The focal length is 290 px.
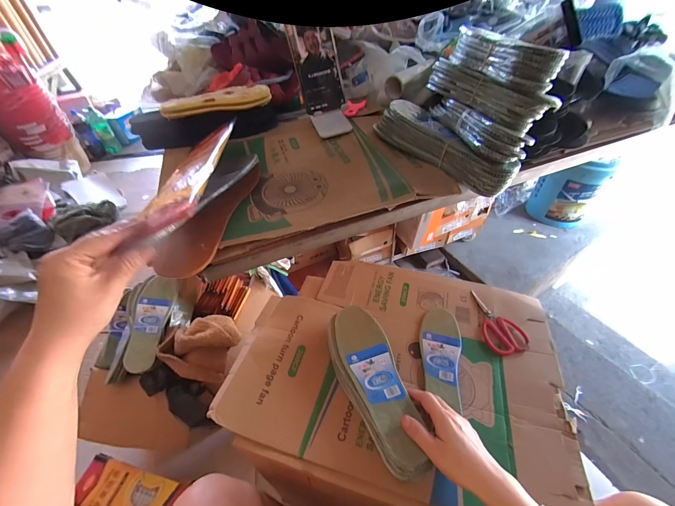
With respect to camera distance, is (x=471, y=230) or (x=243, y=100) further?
(x=471, y=230)

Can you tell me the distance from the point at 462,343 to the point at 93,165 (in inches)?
104.33

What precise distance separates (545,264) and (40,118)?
9.098 ft

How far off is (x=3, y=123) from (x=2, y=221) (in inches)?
26.55

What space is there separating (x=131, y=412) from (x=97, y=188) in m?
1.587

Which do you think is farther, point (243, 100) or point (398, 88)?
point (398, 88)

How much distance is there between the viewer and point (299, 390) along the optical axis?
491 mm

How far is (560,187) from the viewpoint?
1.332 m

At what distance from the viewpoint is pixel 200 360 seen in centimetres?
66.8

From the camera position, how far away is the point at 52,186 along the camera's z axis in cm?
161.6

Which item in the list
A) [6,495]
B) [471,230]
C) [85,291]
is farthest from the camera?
[471,230]

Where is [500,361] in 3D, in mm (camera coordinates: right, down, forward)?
(290, 193, 514)

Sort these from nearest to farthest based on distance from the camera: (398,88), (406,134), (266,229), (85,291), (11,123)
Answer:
(85,291) < (266,229) < (406,134) < (398,88) < (11,123)

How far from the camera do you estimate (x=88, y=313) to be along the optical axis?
0.860 feet

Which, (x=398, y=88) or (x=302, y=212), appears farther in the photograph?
(x=398, y=88)

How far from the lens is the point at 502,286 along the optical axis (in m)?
1.213

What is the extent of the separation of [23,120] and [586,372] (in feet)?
9.596

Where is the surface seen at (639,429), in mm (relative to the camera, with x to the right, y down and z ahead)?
(900, 526, 862)

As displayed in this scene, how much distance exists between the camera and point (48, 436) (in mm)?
224

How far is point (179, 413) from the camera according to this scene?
25.98 inches

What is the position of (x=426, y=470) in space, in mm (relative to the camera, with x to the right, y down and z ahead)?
(121, 295, 392)

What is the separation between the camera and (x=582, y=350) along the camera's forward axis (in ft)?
3.447

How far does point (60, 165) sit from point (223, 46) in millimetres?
1933
